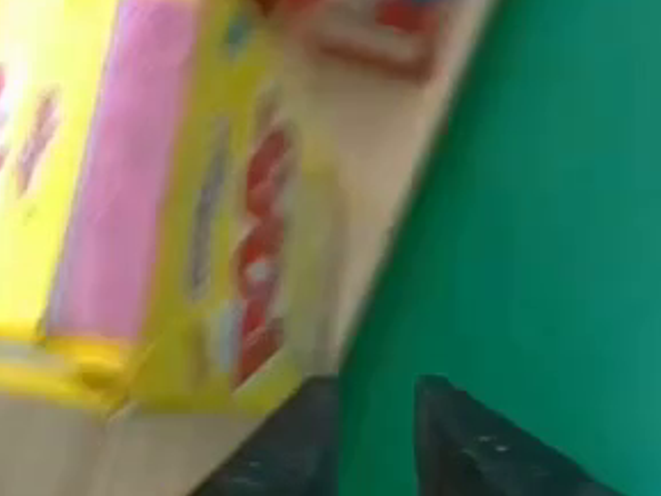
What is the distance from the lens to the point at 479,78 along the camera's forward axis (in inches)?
10.96

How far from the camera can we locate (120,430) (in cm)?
22.9

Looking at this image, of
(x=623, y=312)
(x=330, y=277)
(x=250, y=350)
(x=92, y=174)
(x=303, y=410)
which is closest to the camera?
(x=303, y=410)

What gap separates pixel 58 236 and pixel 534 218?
0.621ft

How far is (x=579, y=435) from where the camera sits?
241mm

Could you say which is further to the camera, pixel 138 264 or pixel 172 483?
pixel 172 483

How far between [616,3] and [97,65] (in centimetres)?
22.0

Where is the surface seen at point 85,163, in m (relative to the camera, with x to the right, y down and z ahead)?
(-0.037, -0.013, 0.111)

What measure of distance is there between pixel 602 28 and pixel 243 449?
24.3cm

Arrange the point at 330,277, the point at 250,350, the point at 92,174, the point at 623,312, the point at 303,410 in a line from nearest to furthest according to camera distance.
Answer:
the point at 303,410, the point at 92,174, the point at 250,350, the point at 330,277, the point at 623,312

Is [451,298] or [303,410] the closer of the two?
[303,410]

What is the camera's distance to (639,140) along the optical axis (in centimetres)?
26.0

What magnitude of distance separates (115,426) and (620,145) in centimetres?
19.5

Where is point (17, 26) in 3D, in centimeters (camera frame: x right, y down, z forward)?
(-5.1, -3.6, 12.0)

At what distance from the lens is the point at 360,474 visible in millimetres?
253

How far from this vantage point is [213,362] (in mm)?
141

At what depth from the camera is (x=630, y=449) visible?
0.779ft

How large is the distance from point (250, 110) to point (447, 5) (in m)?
0.11

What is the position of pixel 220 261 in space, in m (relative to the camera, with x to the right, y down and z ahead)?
(-0.020, 0.003, 0.137)

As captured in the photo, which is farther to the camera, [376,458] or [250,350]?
[376,458]

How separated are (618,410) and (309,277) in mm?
119

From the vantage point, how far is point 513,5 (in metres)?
0.28

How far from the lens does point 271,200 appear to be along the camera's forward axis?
156 mm
